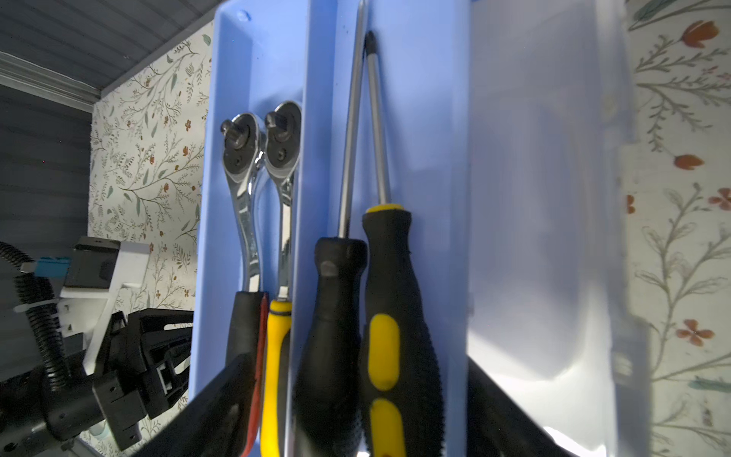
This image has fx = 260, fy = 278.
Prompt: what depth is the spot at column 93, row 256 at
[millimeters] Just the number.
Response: 190

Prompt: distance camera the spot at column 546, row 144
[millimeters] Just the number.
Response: 190

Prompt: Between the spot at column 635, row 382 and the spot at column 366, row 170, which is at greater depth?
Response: spot at column 635, row 382

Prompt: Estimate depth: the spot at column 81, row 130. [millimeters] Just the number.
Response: 637

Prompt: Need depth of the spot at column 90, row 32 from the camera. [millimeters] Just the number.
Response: 477

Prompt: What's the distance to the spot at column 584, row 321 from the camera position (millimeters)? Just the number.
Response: 175

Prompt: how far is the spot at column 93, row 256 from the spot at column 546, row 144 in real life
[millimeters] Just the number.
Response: 346

